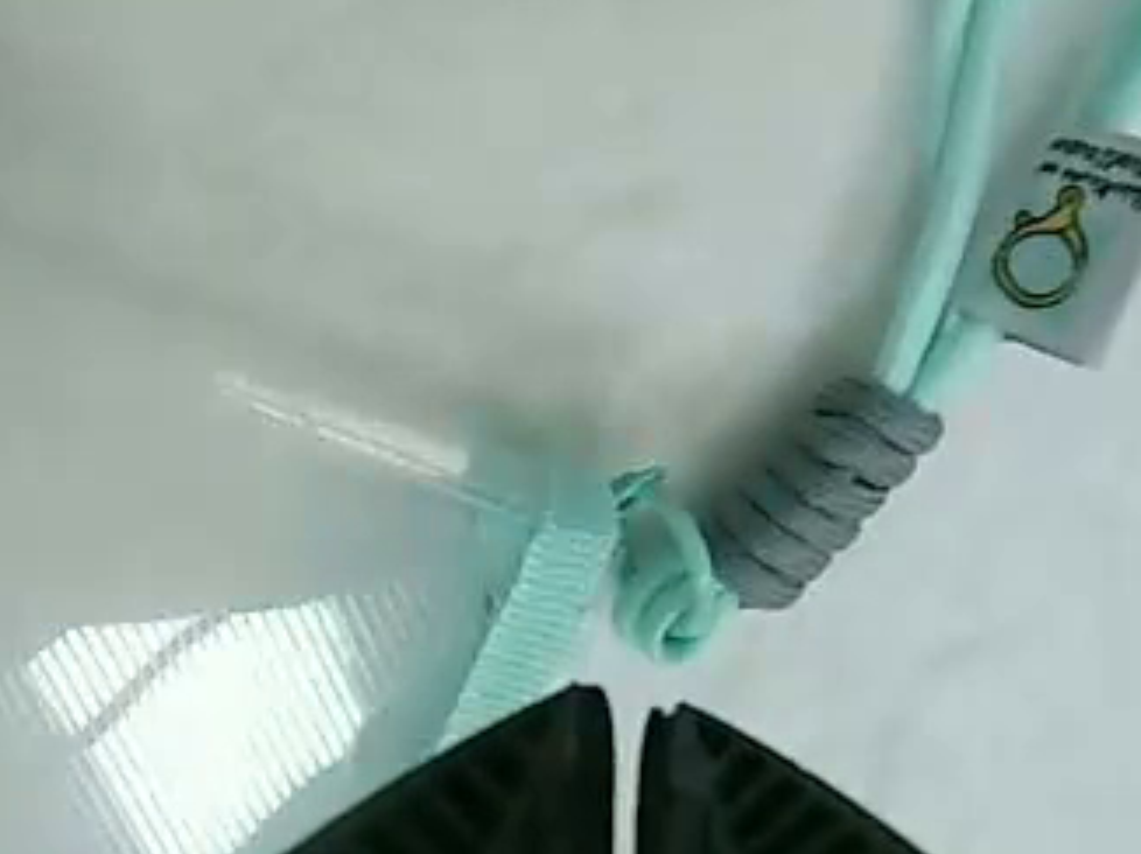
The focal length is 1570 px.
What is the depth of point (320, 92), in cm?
19.9
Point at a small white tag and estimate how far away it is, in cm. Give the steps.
Pixel: (1055, 257)
Opposite edges: (1016, 336), (1114, 135)
Size in the image = √((1114 - 1016)² + (336 - 135)²) = 224 px
True size ≈ 3.0 cm
Distance = focal length × true size / size in the image = 1570 × 3.0 / 224 = 21.0 cm
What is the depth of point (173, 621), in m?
0.215
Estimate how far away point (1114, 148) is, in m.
0.214
